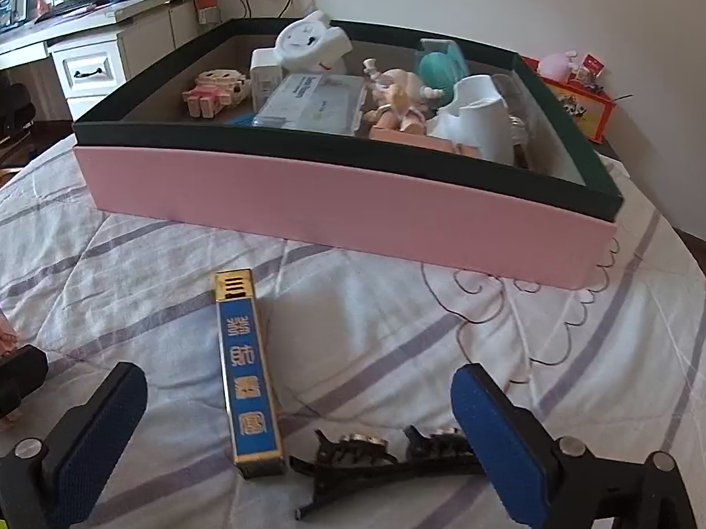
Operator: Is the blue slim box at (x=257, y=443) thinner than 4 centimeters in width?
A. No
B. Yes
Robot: B.
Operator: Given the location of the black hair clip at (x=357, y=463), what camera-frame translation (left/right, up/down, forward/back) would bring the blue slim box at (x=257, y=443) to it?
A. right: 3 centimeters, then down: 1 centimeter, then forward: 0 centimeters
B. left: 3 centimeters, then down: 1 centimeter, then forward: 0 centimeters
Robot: A.
